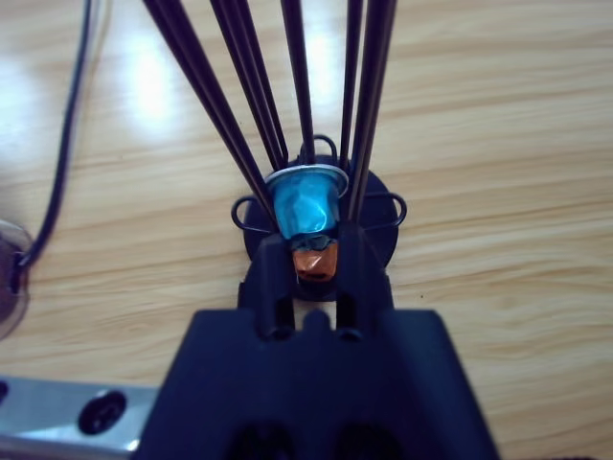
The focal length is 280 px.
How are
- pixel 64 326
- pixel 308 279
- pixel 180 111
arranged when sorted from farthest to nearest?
pixel 180 111
pixel 64 326
pixel 308 279

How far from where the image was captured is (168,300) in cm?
19.8

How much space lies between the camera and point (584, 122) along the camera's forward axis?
0.759 feet

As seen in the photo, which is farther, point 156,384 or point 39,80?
point 39,80

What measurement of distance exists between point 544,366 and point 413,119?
0.202 metres

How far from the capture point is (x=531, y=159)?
223 millimetres

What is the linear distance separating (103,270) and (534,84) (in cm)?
38.1

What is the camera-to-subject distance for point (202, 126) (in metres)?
0.239

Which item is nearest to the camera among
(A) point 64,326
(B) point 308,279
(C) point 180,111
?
(B) point 308,279

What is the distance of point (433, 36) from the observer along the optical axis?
0.852ft

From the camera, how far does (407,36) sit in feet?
0.855

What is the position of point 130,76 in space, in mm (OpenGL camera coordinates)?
(-167, 152, -255)

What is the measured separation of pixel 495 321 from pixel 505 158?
0.418 ft

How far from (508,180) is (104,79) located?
1.172ft

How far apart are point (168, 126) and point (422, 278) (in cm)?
23.8

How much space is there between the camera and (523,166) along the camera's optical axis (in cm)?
22.1

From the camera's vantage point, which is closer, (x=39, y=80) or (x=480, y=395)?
(x=480, y=395)

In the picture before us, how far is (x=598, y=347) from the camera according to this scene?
0.182 metres

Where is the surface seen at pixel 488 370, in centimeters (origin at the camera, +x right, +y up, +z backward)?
(11.1, -8.1, -18.1)

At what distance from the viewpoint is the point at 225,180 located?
224 mm

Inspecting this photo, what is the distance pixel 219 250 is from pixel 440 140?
0.194 metres

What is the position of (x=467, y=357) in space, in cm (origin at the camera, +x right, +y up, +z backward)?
(9.9, -7.4, -18.3)
